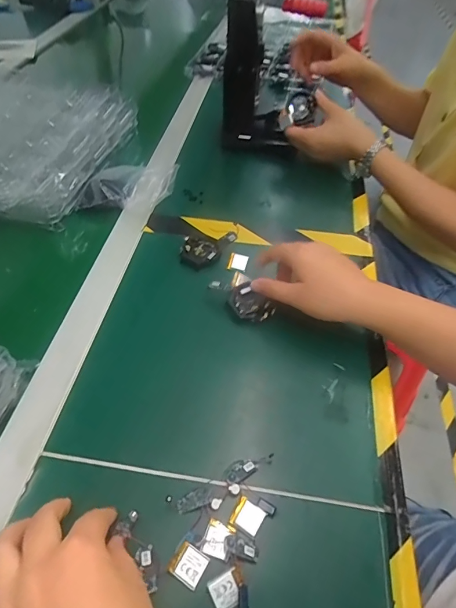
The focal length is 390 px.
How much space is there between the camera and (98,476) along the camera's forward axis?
0.321 meters

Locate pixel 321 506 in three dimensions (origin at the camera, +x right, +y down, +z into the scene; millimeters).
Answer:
(74, 160, 310)

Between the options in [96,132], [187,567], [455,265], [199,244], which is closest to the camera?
[187,567]

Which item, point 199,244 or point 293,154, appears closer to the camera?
point 199,244

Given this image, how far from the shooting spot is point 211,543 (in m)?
0.286

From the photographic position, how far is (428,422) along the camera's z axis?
3.700ft

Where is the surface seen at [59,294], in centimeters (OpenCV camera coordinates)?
(-25.6, -1.5, 59.5)

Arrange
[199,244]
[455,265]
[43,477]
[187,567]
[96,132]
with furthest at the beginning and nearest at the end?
[455,265], [96,132], [199,244], [43,477], [187,567]

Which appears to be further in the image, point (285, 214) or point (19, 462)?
point (285, 214)

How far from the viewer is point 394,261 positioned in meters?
0.740

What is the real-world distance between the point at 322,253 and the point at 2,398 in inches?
12.59

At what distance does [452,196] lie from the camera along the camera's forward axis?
530 millimetres

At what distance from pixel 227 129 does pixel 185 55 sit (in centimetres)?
103.7

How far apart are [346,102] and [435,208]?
35.8 cm

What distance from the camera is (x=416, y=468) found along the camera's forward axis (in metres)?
1.090

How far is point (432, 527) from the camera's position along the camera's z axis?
432mm

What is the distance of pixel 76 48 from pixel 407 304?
1.335 metres

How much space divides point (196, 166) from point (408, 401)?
89.7cm

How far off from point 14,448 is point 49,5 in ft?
4.332

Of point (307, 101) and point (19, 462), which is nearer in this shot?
point (19, 462)

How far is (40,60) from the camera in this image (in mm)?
1185

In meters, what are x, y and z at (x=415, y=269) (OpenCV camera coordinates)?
(0.336, -0.062, 0.705)

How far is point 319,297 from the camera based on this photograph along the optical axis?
38.1cm
